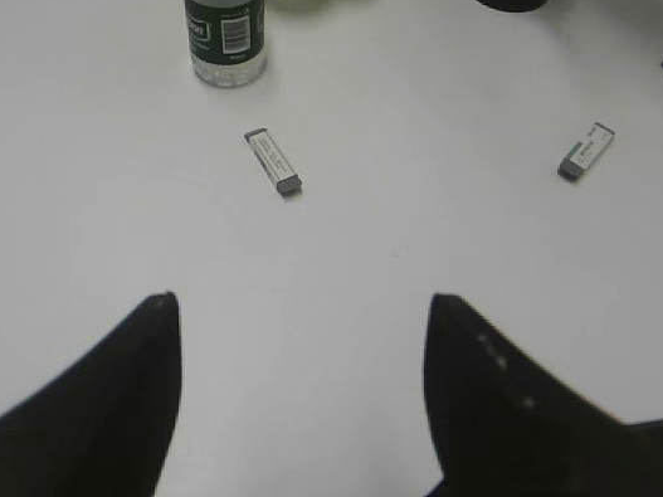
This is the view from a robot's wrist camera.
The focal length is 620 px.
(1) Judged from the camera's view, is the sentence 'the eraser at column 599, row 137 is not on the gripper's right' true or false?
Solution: False
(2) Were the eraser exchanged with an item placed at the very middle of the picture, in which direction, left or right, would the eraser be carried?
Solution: Left
